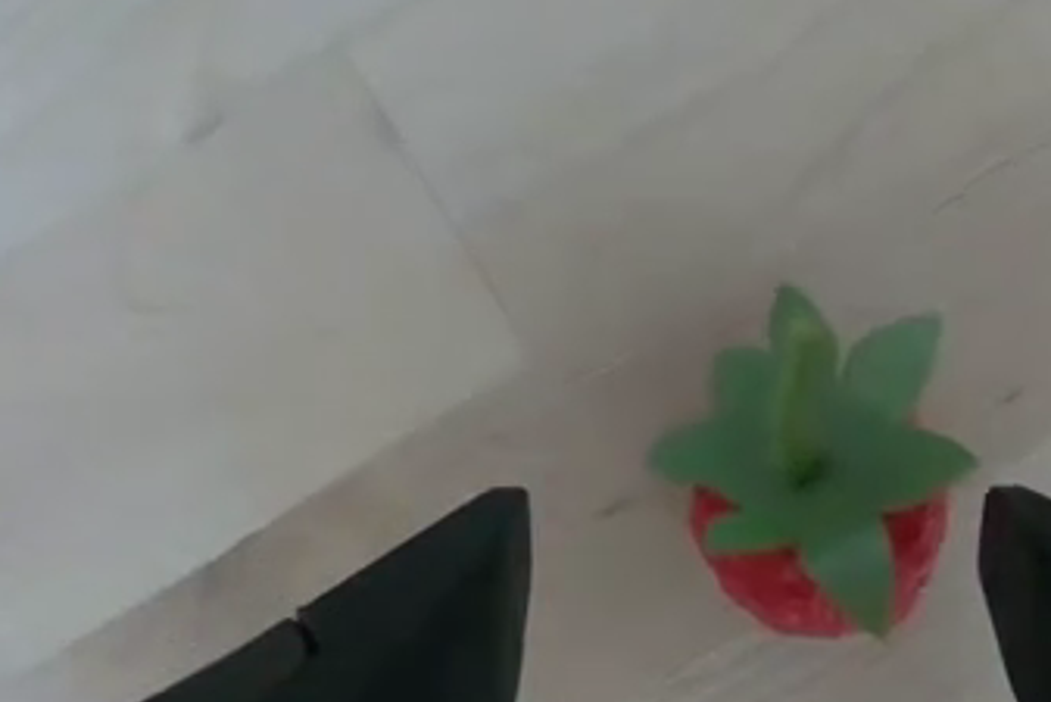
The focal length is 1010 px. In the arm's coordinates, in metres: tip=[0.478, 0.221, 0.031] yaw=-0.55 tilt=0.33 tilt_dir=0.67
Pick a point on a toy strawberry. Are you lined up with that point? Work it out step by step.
Toy strawberry: at (821, 478)
Going straight down, the gripper lands at: (749, 523)
Offset right in the picture ≈ 0.009 m
Offset up in the picture ≈ 0.005 m
Picture right, in the arm's axes = (cos(yaw), sin(yaw)) = (cos(-0.55), sin(-0.55)) = (0.853, -0.523)
Picture up, in the arm's axes = (-sin(yaw), cos(yaw)) = (0.523, 0.853)
Move = offset right × picture right + offset up × picture up = 0.009 × (0.853, -0.523) + 0.005 × (0.523, 0.853) = (0.010, 0.000) m
Goal = tip + move = (0.478, 0.221) + (0.010, 0.000) = (0.488, 0.221) m
Length of the move = √(0.010² + 0.000²) = 0.010 m
Lined up (within 0.02 m)? 0.010 < 0.02, so yes
